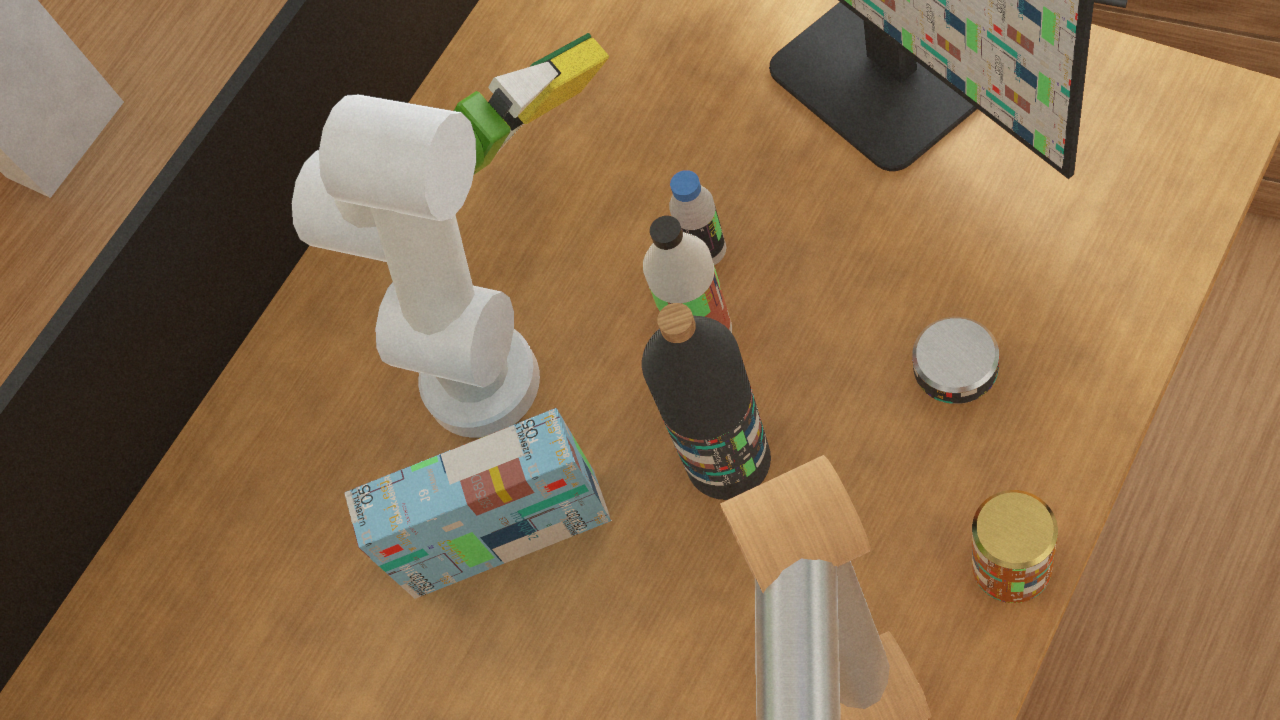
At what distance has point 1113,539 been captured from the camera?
2.193 metres

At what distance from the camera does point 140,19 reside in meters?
3.060

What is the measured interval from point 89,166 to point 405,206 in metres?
1.849

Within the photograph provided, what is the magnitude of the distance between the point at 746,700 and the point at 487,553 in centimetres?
29.3

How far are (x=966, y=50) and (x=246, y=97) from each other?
73.8cm

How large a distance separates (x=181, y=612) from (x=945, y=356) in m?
0.835

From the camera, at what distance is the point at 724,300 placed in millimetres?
1533

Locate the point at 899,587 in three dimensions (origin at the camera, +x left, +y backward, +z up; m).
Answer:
(-0.249, -1.420, -0.218)

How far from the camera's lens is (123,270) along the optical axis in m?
1.483

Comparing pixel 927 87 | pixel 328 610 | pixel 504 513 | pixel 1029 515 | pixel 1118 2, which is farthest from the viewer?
pixel 1118 2

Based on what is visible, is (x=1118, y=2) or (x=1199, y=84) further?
(x=1118, y=2)

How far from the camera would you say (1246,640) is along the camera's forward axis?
82.40 inches

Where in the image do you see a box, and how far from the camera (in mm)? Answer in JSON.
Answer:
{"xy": [478, 505], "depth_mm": 1379}

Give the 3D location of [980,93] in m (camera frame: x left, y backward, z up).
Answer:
(-0.344, -1.499, 0.270)

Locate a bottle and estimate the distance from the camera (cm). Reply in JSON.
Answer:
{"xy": [697, 212], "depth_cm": 152.8}

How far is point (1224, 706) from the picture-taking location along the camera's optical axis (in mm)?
2060

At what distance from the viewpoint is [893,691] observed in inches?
49.15

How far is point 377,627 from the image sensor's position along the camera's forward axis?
1.507 m

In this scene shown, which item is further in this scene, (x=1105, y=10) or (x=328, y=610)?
(x=1105, y=10)
